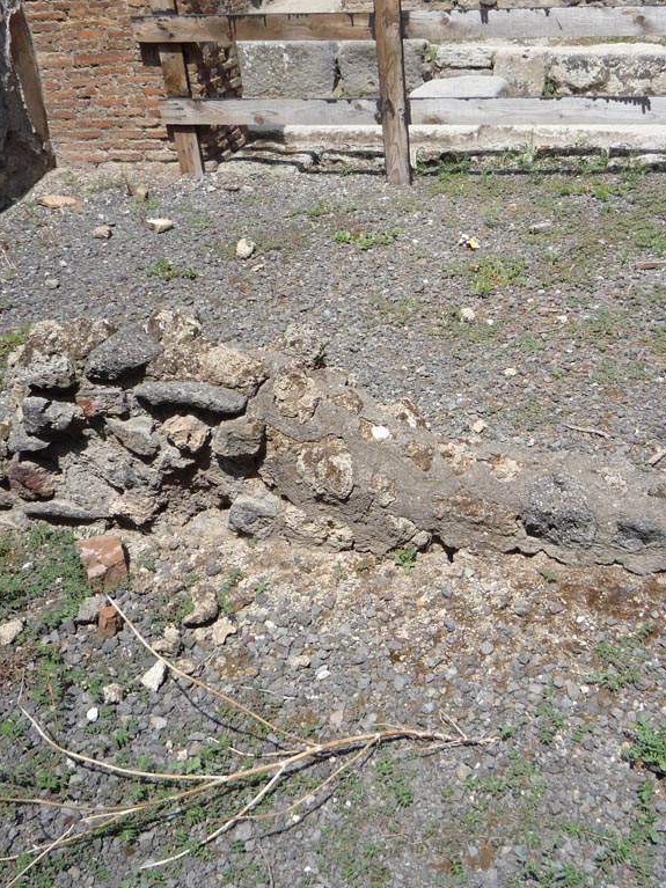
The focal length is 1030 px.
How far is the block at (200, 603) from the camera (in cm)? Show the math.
Edges: (200, 585), (200, 627)
Real size ≈ 9.0 cm
Apparent size = 627 − 585 = 42 px
Distance = focal length × real size / apparent size = 1030 × 9.0 / 42 = 220.7 cm
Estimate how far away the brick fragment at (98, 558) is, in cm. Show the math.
Edges: (96, 535), (114, 588)
Real size ≈ 12.7 cm
Apparent size = √((114 − 96)² + (588 − 535)²) = 56 px
Distance = focal length × real size / apparent size = 1030 × 12.7 / 56 = 233.6 cm
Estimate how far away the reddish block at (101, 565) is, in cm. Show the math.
Edges: (97, 535), (113, 588)
Real size ≈ 12.6 cm
Apparent size = √((113 − 97)² + (588 − 535)²) = 55 px
Distance = focal length × real size / apparent size = 1030 × 12.6 / 55 = 236.0 cm
